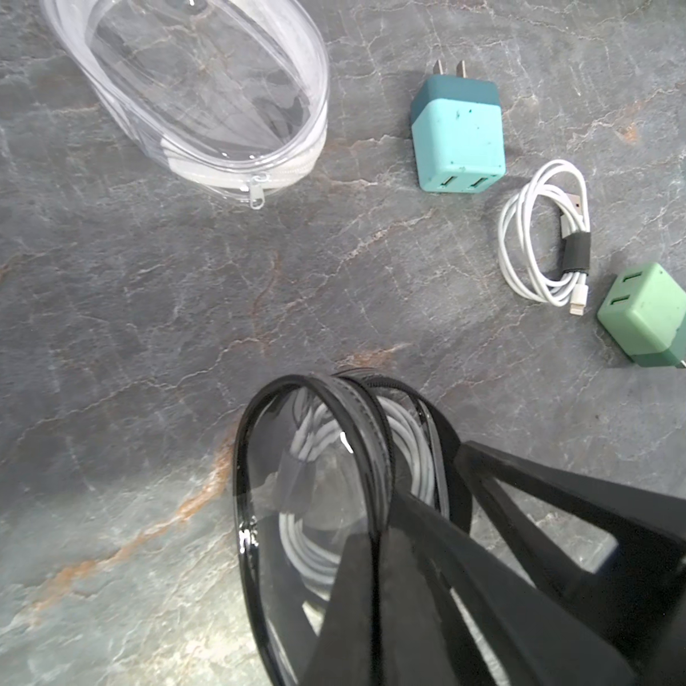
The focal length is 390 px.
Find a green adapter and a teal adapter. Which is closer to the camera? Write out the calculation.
Green adapter: pixel (651, 318), depth: about 21.8 cm
Teal adapter: pixel (457, 108), depth: about 18.6 cm
Depths: 18.6 < 21.8
Closer to the camera: teal adapter
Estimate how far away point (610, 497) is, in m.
0.107
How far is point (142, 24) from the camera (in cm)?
16.9
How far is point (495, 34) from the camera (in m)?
0.234
